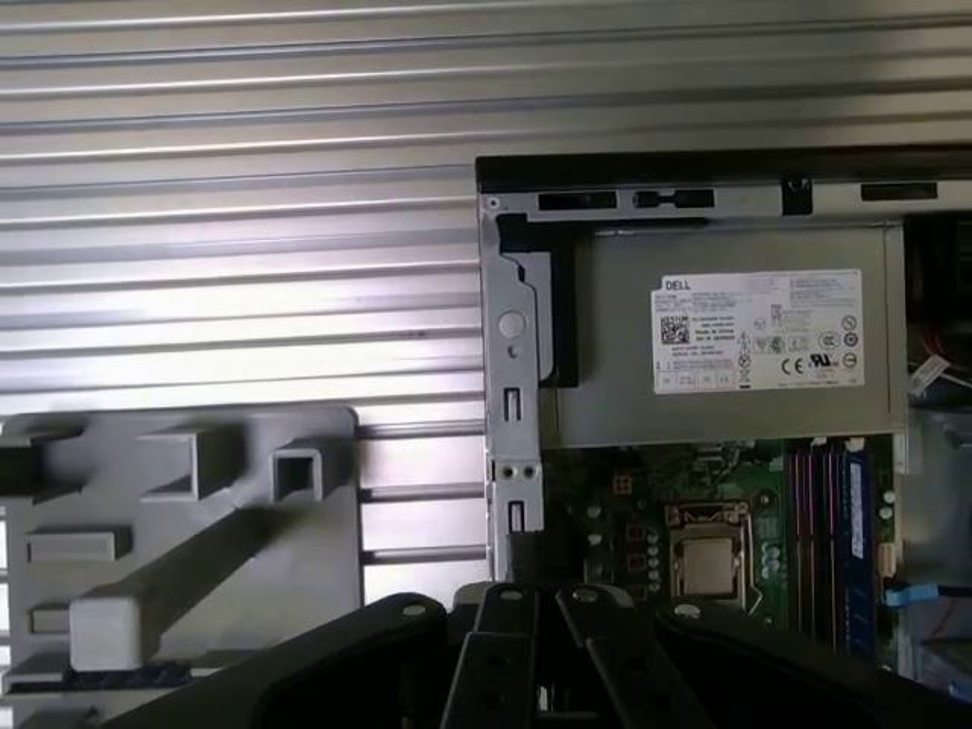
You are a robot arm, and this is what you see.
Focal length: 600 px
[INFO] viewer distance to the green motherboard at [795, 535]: 35.8 cm
